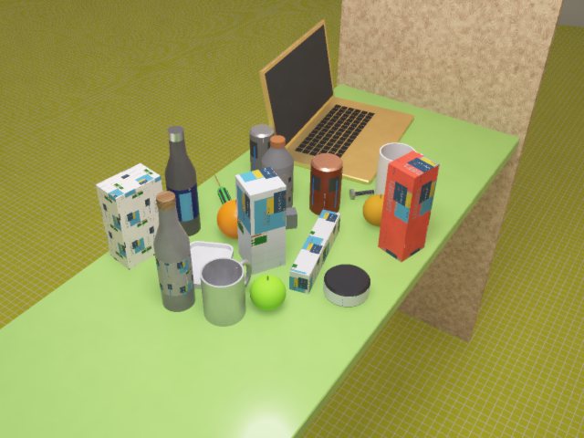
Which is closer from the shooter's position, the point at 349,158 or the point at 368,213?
the point at 368,213

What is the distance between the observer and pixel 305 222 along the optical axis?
4.426 feet

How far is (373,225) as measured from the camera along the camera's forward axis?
1343mm

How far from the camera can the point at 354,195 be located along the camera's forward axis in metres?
1.399

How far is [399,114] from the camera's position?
170.0 centimetres

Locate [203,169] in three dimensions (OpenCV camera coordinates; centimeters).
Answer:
(-39.5, -22.3, 288.7)

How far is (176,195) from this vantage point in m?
1.243

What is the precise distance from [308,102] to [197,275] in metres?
0.624

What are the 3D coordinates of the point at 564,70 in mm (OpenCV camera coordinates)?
(1596, -869, 3767)

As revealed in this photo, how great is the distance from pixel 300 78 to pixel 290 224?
17.26 inches

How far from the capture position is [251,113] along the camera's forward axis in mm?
3301

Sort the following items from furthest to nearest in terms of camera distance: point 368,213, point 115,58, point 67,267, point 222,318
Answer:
point 115,58, point 67,267, point 368,213, point 222,318

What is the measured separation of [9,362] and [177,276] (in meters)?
0.301

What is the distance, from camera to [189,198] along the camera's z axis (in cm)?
125.2

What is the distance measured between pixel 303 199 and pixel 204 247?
0.262m

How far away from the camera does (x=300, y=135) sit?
1.607 metres

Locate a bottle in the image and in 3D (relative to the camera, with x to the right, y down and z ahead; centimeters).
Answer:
(182, 182), at (-20.8, -7.0, 122.4)

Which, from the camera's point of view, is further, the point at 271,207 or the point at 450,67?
the point at 450,67
